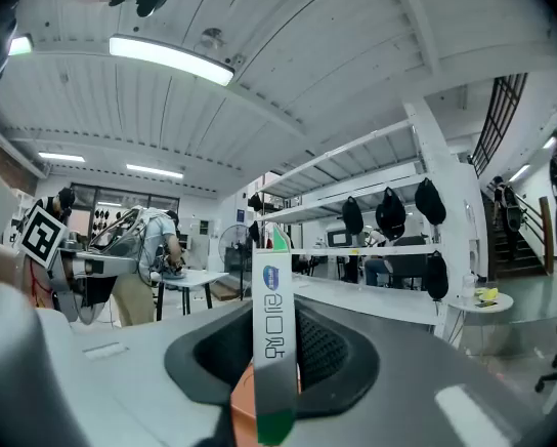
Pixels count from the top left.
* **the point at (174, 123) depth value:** 1.904 m
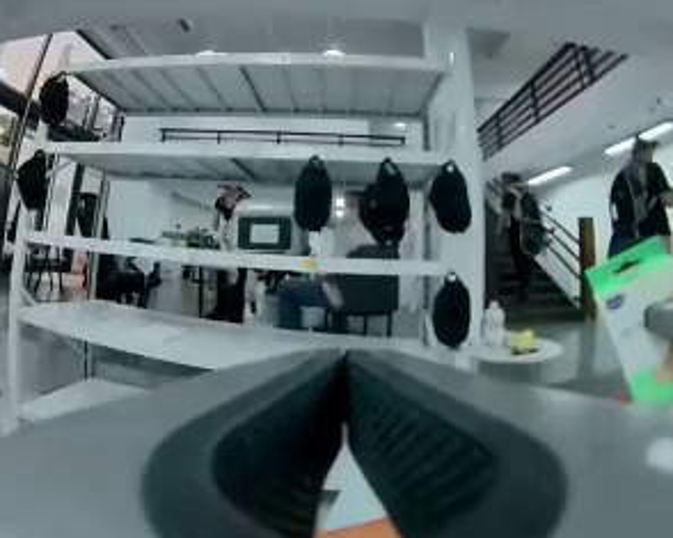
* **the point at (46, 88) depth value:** 1.205 m
